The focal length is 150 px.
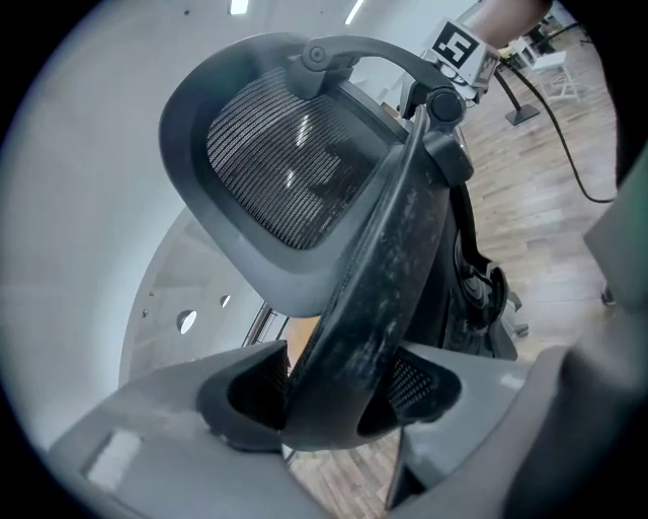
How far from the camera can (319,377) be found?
0.074 metres

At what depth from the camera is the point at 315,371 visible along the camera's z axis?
0.242ft

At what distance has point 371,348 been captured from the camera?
0.083m

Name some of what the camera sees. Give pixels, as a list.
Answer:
- mesh headrest (277, 166)
